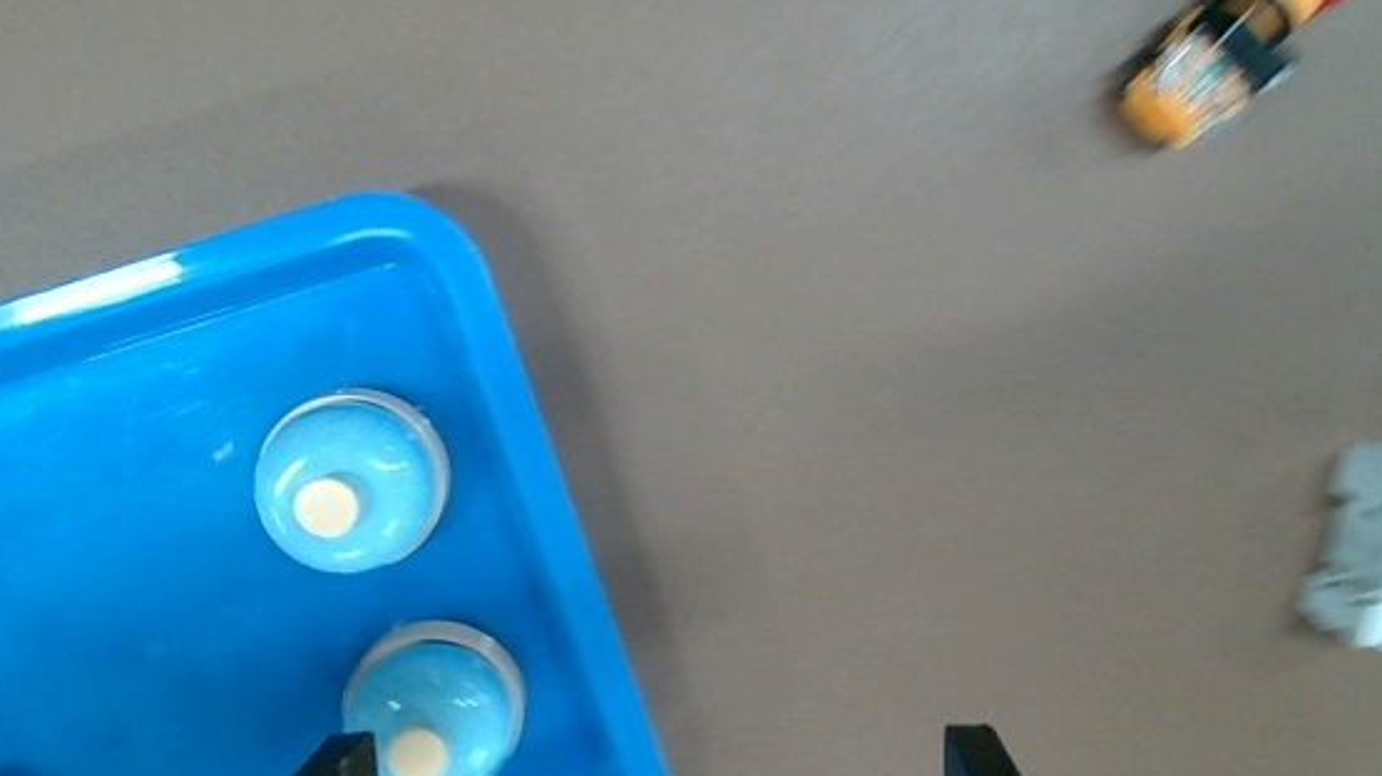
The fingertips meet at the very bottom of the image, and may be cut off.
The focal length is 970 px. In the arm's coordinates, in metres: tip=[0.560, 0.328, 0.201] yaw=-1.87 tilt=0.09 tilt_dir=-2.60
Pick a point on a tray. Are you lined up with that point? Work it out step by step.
Tray: pixel (135, 667)
Going straight down, the gripper lands at: (651, 462)
Error right in the picture ≈ -0.194 m
Error up in the picture ≈ -0.071 m
Picture right, in the arm's axes = (cos(yaw), sin(yaw)) = (cos(-1.87), sin(-1.87)) = (-0.295, -0.956)
Picture up, in the arm's axes = (-sin(yaw), cos(yaw)) = (0.956, -0.295)
Move = error right · picture right + error up · picture up = -0.194 · (-0.295, -0.956) + (-0.071) · (0.956, -0.295) = (-0.011, 0.206) m
New position = tip + move = (0.560, 0.328) + (-0.011, 0.206) = (0.549, 0.534) m
Length of the move = √((-0.011)² + 0.206²) = 0.206 m
Lined up (within 0.02 m)? 0.206 ≥ 0.02, so no
